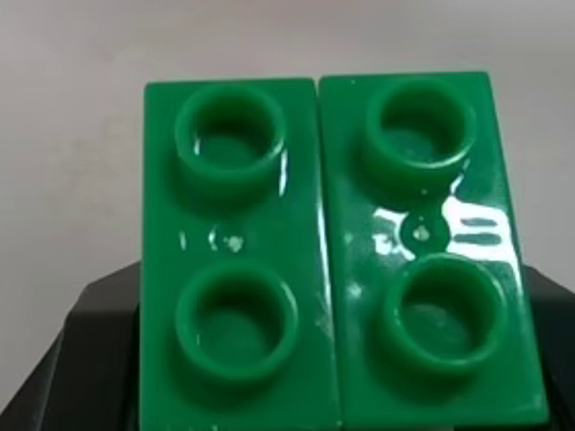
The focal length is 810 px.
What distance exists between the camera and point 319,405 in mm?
68

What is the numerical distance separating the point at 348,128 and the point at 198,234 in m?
0.018

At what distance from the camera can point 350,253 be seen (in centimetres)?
7.3

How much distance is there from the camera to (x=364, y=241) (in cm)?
7.4

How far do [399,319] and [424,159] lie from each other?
18 mm

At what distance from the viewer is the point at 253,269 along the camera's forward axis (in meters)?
0.069

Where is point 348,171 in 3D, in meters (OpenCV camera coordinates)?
(0.006, -0.004, 0.076)

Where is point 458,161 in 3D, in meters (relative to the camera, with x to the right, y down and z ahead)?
(0.015, -0.005, 0.075)

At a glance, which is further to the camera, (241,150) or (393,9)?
(393,9)

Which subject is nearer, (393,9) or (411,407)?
(411,407)

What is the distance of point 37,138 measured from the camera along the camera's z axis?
141mm

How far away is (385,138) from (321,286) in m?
0.015

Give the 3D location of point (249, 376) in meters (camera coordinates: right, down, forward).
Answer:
(-0.003, 0.013, 0.065)

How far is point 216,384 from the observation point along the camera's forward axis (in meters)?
0.067

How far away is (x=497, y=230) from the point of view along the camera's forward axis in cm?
7.6

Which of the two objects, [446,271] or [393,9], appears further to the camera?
[393,9]

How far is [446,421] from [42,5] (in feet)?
0.415

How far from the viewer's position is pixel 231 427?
2.62 inches

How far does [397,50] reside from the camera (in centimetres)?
15.8
